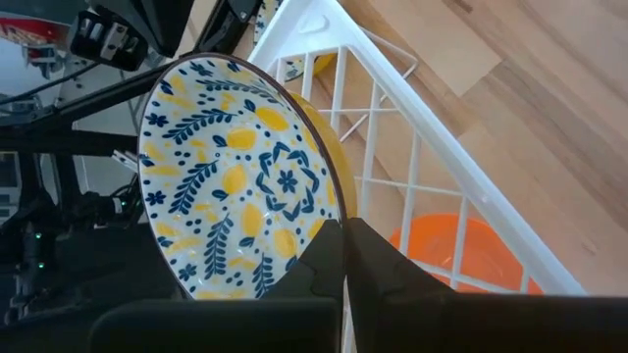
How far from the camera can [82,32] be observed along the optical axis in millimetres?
257

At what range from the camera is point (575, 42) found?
0.219 meters

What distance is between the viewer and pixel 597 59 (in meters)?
0.212

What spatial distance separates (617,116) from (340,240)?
23.2cm

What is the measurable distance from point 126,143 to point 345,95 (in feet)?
1.373

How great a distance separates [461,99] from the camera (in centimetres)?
26.9

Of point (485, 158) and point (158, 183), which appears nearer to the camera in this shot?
point (158, 183)

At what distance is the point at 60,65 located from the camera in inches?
163.97

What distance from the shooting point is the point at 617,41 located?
0.674 feet

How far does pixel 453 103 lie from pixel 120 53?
11.69 inches

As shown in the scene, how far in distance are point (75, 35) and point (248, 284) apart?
25.3 centimetres

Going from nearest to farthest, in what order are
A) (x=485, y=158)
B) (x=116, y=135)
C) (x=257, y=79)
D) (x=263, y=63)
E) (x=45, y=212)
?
1. (x=257, y=79)
2. (x=263, y=63)
3. (x=485, y=158)
4. (x=116, y=135)
5. (x=45, y=212)

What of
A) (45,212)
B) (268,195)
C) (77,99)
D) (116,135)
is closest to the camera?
(268,195)

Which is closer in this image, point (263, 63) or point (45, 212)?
point (263, 63)

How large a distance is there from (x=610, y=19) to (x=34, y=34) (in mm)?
5397

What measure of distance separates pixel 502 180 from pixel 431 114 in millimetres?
155

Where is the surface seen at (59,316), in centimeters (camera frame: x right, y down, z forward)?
(-45.2, 24.6, 56.5)

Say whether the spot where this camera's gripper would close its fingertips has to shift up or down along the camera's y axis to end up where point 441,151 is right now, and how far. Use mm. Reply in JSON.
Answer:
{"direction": "up", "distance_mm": 30}

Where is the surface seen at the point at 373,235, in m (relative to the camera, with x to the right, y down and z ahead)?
(0.017, 0.016, 0.090)

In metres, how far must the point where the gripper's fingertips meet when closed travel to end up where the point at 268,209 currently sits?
0.058

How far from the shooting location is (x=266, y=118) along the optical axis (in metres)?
0.145

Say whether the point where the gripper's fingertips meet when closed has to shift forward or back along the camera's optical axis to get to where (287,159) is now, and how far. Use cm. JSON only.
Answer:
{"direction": "forward", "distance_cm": 3.7}

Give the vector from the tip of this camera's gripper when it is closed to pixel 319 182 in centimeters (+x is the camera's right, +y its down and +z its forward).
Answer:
(-0.7, -1.7, 2.7)

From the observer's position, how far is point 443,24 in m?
0.280

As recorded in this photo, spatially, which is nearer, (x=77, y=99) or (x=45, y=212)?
(x=77, y=99)

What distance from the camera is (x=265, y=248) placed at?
15.6 cm

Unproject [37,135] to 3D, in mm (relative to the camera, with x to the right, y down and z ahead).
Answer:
(-397, -63, 457)
